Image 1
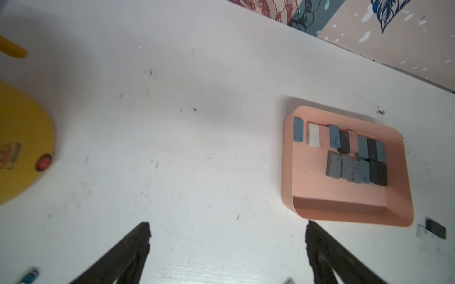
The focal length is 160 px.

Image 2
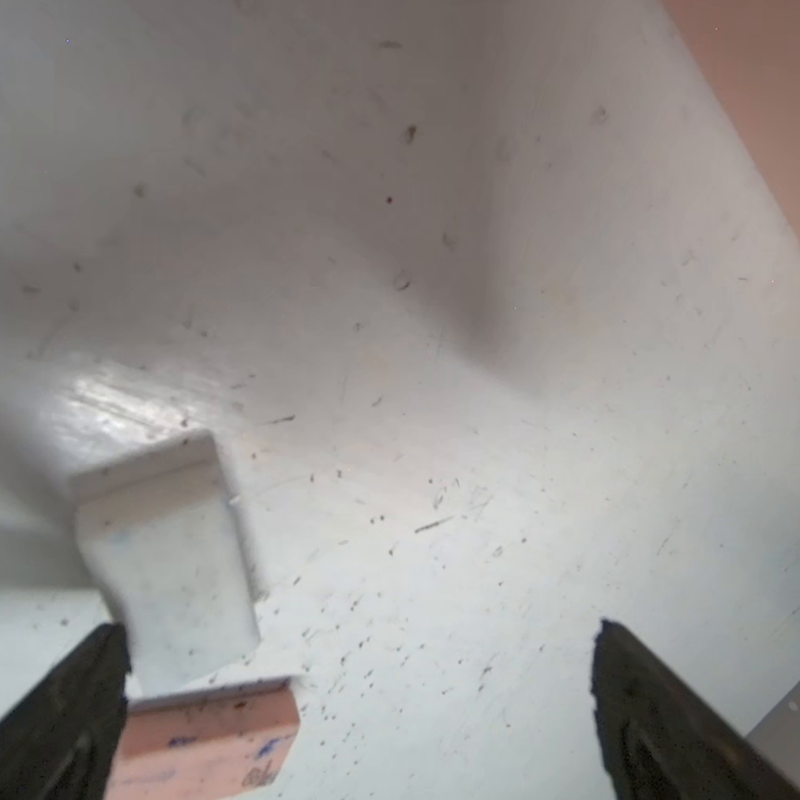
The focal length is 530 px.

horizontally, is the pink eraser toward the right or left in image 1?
right

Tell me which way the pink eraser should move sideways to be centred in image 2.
right

